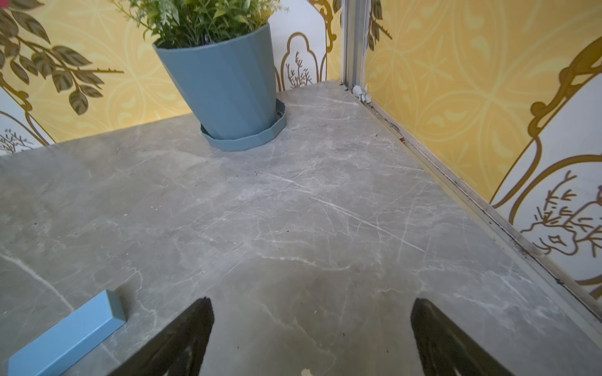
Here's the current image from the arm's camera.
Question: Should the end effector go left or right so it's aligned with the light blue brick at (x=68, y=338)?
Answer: left

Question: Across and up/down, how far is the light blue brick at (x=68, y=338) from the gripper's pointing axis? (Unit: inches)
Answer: left by 6.9 inches, then down by 2.9 inches

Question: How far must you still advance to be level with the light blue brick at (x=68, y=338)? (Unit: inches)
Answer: approximately 1.1 inches

